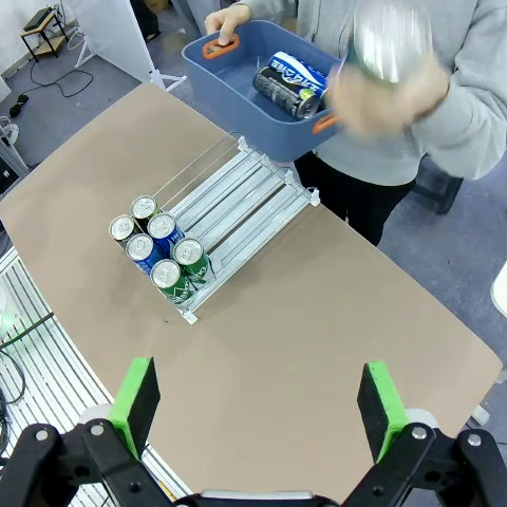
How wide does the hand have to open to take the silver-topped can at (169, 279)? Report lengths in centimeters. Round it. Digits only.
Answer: 5
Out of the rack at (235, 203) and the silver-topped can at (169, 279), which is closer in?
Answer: silver-topped can
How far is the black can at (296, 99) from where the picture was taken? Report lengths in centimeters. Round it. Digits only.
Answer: 56
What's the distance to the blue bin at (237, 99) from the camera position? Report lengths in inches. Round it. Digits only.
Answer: 22
